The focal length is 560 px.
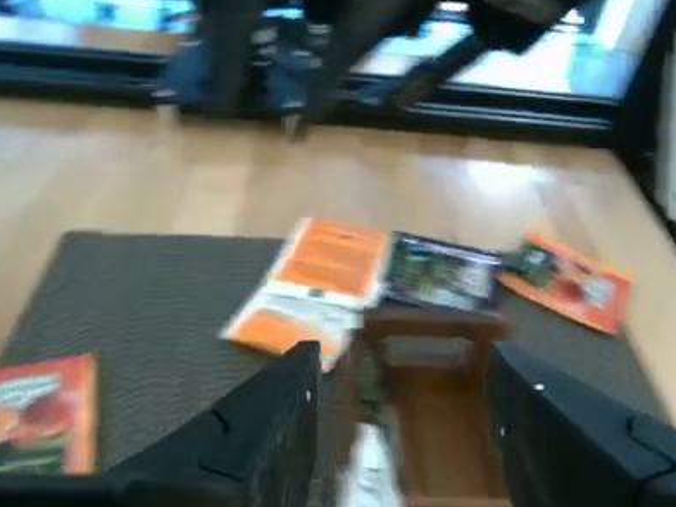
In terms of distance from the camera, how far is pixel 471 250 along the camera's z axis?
387 mm

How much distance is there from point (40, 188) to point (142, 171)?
0.070m

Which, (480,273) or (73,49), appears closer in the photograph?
(480,273)

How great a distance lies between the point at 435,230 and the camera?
41.2cm

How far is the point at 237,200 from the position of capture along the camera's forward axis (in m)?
0.414

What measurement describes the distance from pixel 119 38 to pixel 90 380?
0.411 m

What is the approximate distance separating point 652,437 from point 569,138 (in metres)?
0.509

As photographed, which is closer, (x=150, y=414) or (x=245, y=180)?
(x=150, y=414)

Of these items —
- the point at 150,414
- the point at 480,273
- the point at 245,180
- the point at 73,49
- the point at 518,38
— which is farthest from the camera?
the point at 73,49

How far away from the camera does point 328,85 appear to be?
18.8 centimetres

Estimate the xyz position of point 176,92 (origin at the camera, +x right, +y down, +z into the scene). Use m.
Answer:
(-0.136, -0.136, 0.481)

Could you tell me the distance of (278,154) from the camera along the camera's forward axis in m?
0.466

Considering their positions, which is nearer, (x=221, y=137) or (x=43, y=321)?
(x=43, y=321)

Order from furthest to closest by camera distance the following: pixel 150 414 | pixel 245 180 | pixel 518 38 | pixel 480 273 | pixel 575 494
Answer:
pixel 245 180 → pixel 480 273 → pixel 150 414 → pixel 518 38 → pixel 575 494

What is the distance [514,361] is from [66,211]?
368 mm

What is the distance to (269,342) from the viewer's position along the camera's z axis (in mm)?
308

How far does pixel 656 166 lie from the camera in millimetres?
487

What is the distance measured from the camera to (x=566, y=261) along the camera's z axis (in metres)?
0.388

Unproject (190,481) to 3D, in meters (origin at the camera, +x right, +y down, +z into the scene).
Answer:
(-0.015, 0.023, 0.056)

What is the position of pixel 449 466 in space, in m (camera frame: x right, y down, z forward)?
(0.053, 0.102, 0.261)

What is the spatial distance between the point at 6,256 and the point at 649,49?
0.516m

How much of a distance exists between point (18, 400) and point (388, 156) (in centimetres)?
32.8

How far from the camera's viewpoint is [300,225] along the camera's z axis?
1.300 feet
